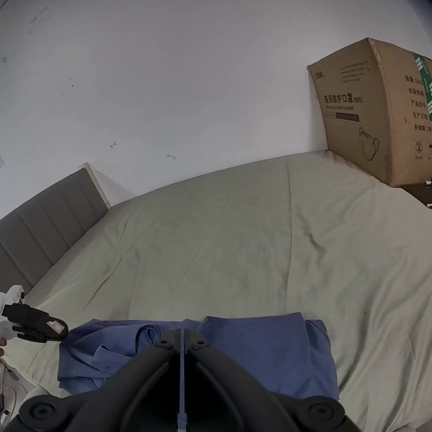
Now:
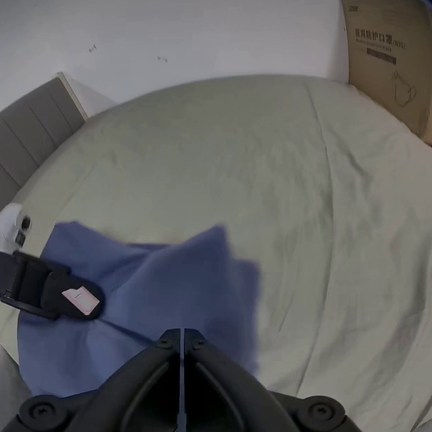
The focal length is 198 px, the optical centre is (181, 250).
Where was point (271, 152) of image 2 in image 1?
[248, 247]
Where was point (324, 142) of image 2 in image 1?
[291, 229]
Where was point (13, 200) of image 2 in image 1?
[47, 274]
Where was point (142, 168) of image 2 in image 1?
[158, 264]
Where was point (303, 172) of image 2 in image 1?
[270, 259]
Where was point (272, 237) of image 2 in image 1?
[242, 311]
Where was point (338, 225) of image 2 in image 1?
[290, 295]
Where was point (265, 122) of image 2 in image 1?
[248, 219]
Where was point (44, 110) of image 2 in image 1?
[73, 198]
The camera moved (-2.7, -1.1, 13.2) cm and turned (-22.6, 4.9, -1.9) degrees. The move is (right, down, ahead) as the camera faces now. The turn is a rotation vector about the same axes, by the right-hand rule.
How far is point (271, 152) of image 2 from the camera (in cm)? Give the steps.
Same point in image 1: (248, 247)
Lens distortion: too large to triangulate
Depth ≈ 27.5 cm
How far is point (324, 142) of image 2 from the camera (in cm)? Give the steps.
Same point in image 1: (291, 229)
Lens distortion: too large to triangulate
Depth ≈ 26.0 cm
